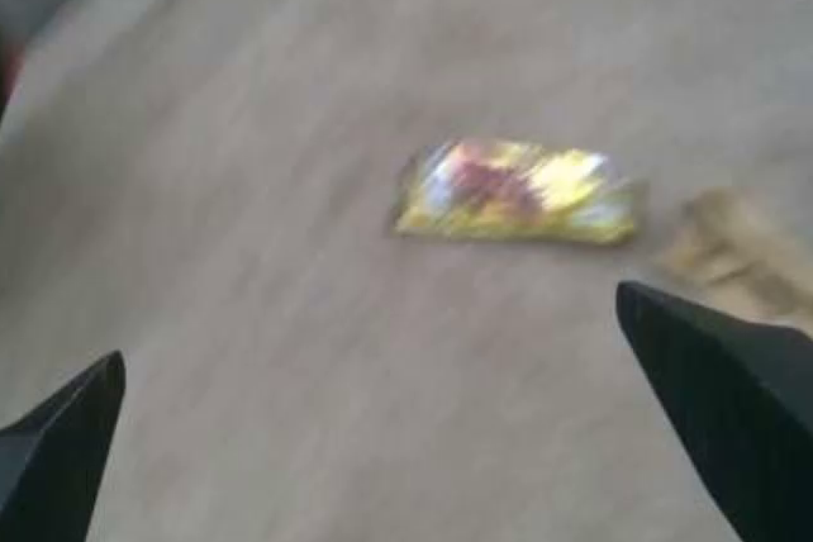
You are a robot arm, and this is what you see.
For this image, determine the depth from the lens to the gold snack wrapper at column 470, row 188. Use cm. 53.3 cm
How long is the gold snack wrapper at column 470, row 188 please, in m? 0.197 m
